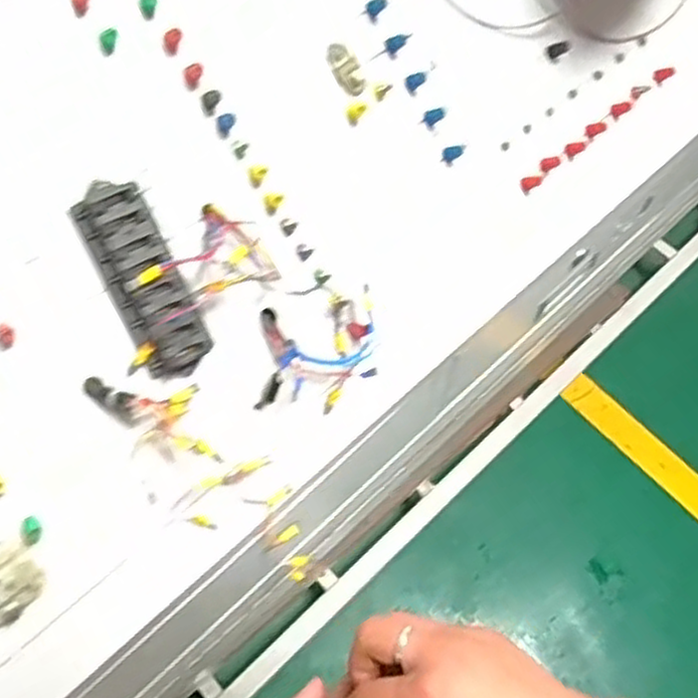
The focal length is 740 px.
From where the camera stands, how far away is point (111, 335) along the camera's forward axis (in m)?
0.533

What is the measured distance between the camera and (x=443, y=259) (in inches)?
25.99

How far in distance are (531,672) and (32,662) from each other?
0.542m

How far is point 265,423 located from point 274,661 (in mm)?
974

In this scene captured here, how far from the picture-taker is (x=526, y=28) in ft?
2.251

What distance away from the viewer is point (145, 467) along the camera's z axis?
52.6 centimetres

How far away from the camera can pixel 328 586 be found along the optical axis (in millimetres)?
1425

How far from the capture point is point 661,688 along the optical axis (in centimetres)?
151.6

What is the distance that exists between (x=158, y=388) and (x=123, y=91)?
0.215m

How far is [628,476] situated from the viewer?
1.700 m

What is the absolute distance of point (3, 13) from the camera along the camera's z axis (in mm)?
488

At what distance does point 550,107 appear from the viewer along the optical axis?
2.316ft

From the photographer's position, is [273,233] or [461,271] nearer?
[273,233]

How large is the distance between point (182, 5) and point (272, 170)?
131 millimetres

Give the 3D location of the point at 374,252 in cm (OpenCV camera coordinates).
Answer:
(2.1, -8.0, 61.8)

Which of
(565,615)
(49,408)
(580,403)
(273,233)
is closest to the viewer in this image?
(49,408)

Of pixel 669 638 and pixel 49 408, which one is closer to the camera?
pixel 49 408

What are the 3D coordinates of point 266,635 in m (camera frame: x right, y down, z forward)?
(-0.156, 0.537, 1.384)

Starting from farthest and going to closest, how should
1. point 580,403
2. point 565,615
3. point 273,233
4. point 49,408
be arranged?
point 580,403
point 565,615
point 273,233
point 49,408

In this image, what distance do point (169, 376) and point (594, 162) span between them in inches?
18.37

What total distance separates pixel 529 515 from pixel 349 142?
1.246 meters

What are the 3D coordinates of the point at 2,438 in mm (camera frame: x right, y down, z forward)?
(-234, 60, 498)

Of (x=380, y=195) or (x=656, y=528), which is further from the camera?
(x=656, y=528)
